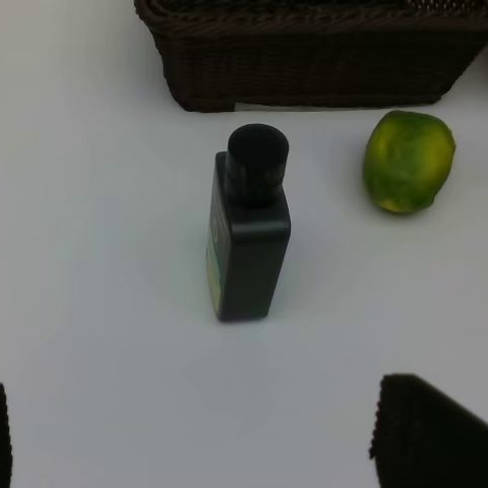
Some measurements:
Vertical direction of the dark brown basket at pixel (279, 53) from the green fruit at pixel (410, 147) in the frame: up
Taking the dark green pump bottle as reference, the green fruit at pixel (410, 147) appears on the right side in the photo.
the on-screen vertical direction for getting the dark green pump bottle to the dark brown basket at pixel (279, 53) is up
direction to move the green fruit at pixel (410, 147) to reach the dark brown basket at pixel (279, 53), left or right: left
